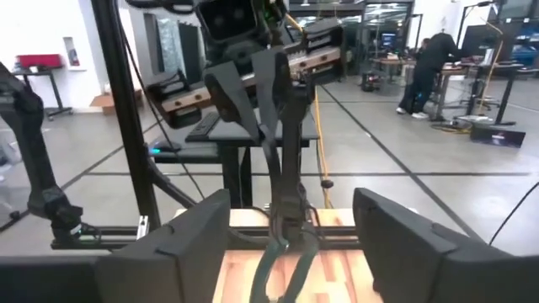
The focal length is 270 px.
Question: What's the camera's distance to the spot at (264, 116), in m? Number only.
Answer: 0.21

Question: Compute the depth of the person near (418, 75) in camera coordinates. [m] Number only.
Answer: 4.46

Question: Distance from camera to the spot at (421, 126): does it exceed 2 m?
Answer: Yes

